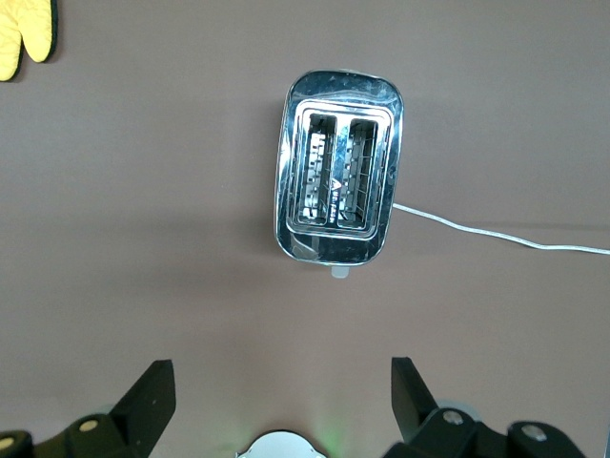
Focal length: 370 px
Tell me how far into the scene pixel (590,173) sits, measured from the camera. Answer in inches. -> 25.9 inches
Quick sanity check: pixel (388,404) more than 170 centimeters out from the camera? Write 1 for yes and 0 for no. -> 0
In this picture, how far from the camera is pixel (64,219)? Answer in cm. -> 65.9 centimeters
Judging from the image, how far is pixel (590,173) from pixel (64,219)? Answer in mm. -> 951 millimeters
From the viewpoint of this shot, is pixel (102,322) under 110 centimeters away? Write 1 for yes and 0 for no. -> 1
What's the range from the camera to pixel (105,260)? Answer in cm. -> 67.5 centimeters
